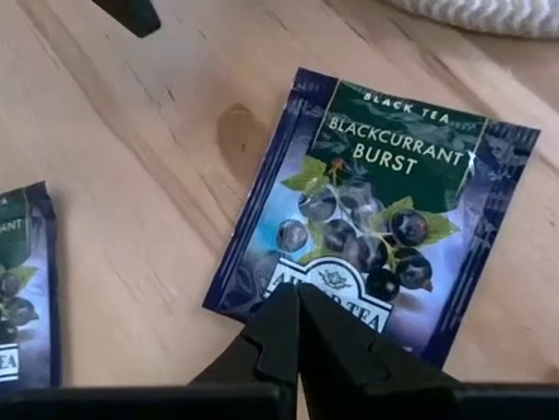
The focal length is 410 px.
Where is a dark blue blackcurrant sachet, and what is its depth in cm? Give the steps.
Position in the image: (391, 171)
Endpoints: (260, 173), (482, 264)
Span in the image = √((482 - 260)² + (264 - 173)²) = 240 px
Physical span ≈ 6.3 cm
Depth = focal length × physical span / span in the image = 410 × 6.3 / 240 = 10.8 cm
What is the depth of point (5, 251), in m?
0.140
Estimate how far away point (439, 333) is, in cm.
9.9
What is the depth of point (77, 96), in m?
0.148
